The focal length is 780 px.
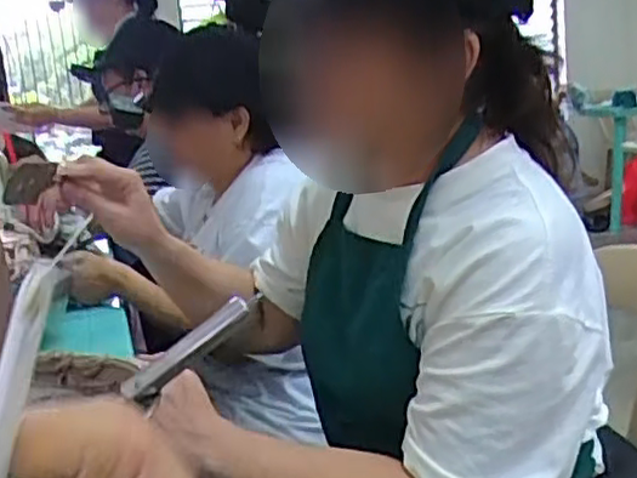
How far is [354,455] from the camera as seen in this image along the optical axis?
701mm

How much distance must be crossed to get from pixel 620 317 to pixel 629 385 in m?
0.094

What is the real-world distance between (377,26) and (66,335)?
581mm

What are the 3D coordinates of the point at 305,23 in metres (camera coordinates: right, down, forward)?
(-0.014, -0.220, 0.796)

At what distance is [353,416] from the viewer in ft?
2.549

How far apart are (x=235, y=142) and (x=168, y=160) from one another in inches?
5.82

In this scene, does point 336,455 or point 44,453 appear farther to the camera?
point 336,455

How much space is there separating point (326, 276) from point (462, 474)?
26.0cm

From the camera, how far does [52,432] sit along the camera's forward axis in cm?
18.2

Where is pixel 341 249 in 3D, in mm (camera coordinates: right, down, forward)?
(24, 11, 824)

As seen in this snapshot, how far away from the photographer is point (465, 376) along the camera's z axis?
2.148 feet

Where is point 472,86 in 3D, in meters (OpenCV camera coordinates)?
(0.144, -0.142, 0.722)

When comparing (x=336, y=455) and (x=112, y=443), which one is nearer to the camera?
(x=112, y=443)

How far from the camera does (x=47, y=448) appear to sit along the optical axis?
0.592 feet

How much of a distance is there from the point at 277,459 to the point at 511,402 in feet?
0.693

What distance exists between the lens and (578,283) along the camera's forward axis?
68.2 centimetres

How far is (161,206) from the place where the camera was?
147.6cm

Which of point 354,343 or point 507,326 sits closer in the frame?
point 507,326

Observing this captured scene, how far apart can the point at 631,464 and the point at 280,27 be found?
26.42 inches

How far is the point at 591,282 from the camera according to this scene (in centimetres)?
70.8

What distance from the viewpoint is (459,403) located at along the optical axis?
655mm

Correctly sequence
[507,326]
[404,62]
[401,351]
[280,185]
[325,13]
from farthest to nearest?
[280,185], [404,62], [325,13], [401,351], [507,326]

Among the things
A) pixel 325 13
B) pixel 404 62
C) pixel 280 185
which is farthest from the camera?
pixel 280 185
